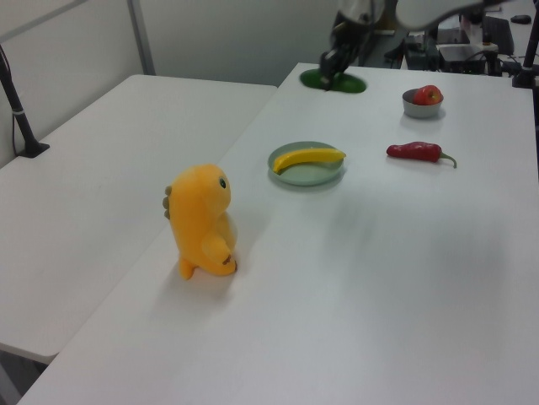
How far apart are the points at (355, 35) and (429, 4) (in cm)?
19.7
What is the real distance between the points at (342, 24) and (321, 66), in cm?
9.2
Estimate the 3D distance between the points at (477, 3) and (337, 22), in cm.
27.6
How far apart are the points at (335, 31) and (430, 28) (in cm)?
21.3
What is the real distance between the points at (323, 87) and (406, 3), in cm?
30.2
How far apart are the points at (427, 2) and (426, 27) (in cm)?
4.8
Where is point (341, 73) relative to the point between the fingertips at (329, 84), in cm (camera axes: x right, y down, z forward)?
2.5, -2.2, -0.7
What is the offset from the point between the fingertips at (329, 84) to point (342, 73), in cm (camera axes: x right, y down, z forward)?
2.7, -2.2, -0.8
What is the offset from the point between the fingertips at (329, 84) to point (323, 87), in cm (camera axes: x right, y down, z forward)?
-1.6, 1.2, -3.1
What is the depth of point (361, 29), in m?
0.991
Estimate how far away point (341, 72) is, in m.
1.129
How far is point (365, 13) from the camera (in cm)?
95.6
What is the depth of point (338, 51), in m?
1.030
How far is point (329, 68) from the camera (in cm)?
103.8
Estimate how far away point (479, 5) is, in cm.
82.1
